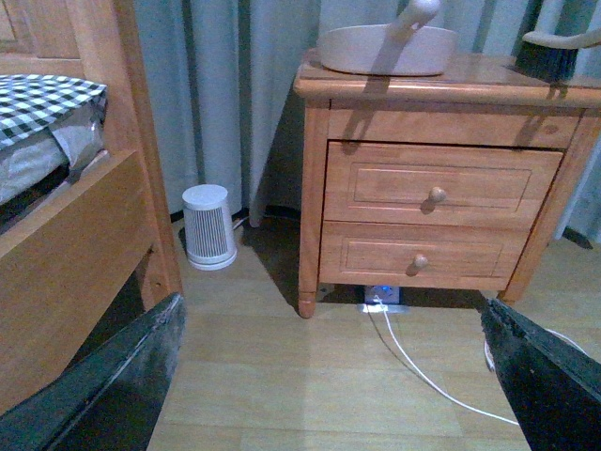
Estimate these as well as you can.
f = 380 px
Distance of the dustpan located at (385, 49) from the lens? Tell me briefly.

Around 541 millimetres.

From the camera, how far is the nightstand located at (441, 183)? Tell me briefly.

Looks like 646 millimetres.

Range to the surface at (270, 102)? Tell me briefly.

Depth: 878 millimetres.

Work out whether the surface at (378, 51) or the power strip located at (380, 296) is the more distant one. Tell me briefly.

The power strip located at (380, 296), I'd say.

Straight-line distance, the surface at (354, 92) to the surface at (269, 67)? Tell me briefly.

Approximately 370 millimetres.

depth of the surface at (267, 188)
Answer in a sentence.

It's about 975 millimetres away.

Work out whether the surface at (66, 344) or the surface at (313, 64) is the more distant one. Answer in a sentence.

The surface at (313, 64) is deeper.

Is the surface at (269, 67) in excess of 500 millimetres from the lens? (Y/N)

Y

